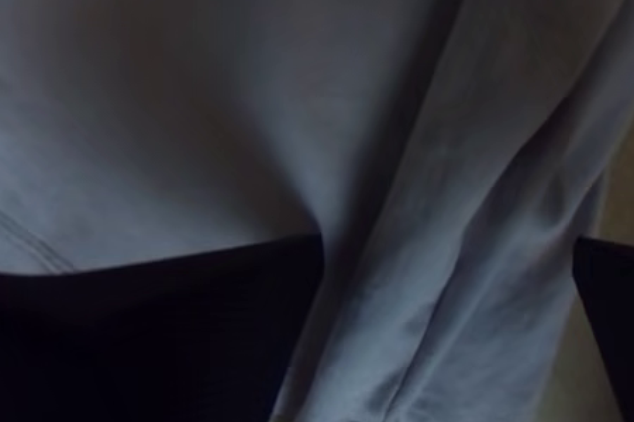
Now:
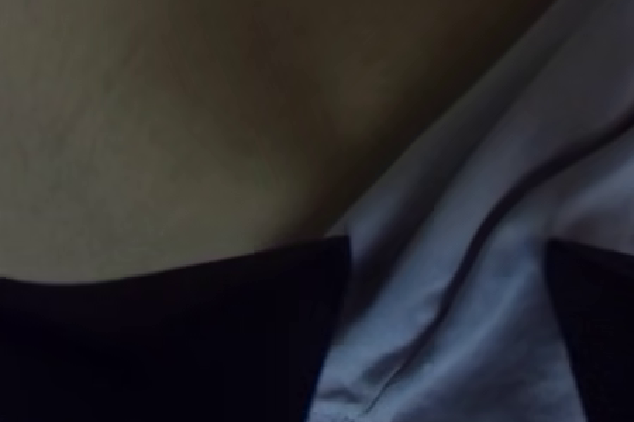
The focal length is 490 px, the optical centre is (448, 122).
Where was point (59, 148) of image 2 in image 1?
out of view
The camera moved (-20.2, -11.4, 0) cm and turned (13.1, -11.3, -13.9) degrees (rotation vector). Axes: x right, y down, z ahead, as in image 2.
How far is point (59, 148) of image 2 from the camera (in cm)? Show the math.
Same point in image 1: out of view, so can't triangulate
Depth: about 14.3 cm
